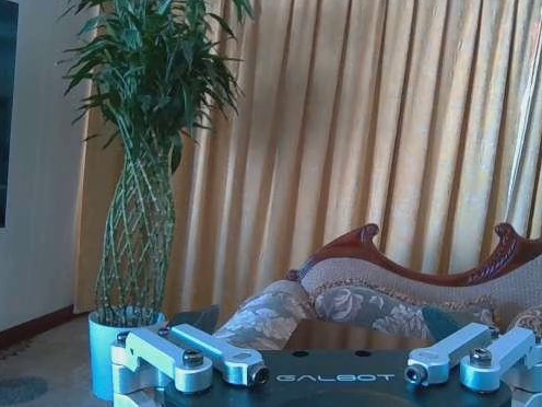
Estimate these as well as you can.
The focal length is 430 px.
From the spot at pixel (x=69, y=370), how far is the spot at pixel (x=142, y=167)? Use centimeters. Roughly 108.8 centimeters.
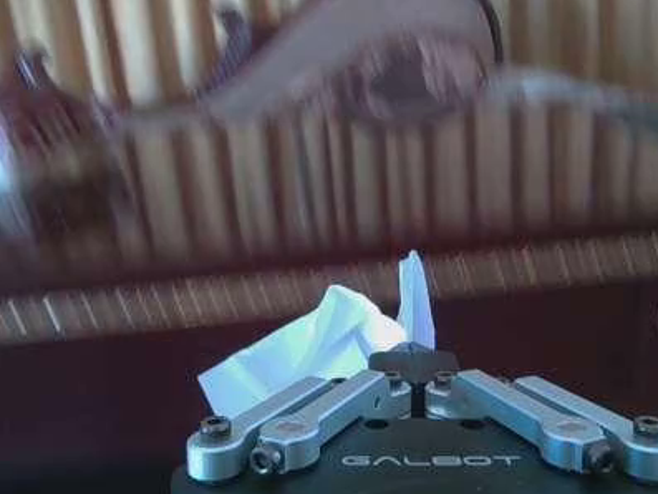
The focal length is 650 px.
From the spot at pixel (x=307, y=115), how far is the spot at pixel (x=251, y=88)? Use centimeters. Roughly 29.5 centimeters.
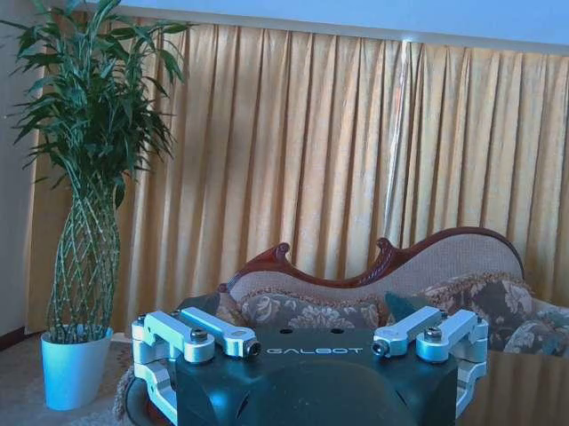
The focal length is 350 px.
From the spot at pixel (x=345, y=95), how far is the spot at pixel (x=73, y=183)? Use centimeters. Roughly 180.3 centimeters.
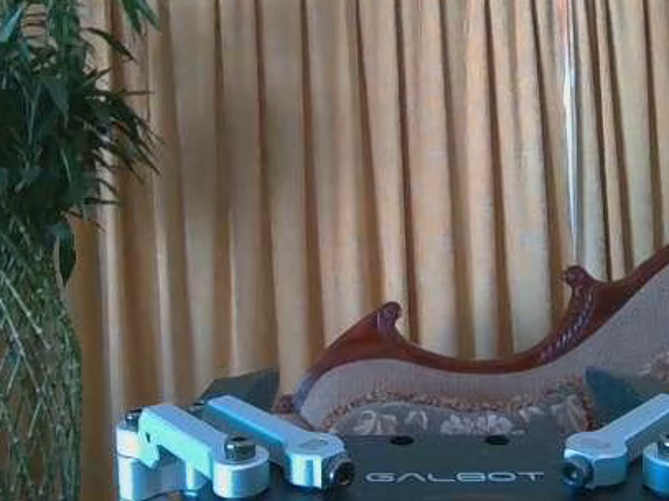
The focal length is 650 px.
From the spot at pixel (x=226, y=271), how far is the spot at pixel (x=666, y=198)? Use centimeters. Roughly 171.5 centimeters.
